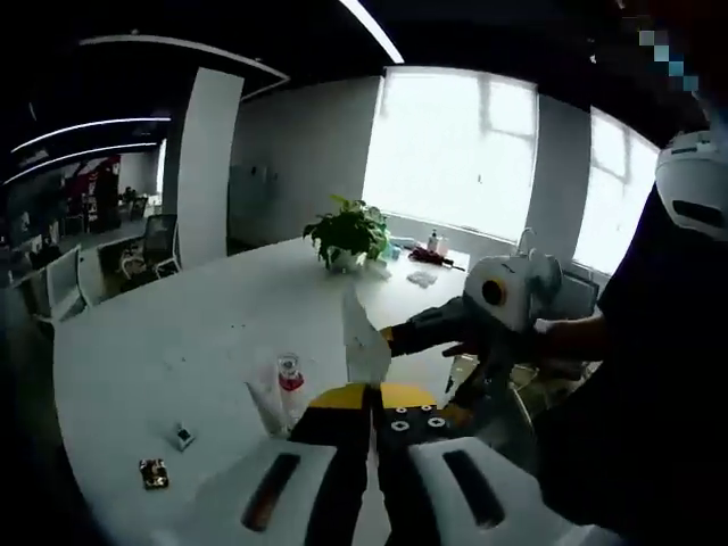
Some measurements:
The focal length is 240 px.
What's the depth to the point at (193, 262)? Looks like 2364 millimetres.
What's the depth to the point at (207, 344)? Looks like 527 millimetres.
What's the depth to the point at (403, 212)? Looks like 2505 millimetres.
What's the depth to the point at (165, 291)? Looks like 707 millimetres.
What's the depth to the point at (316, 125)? Looks like 2522 millimetres.
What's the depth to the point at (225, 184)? Looks like 2479 millimetres.
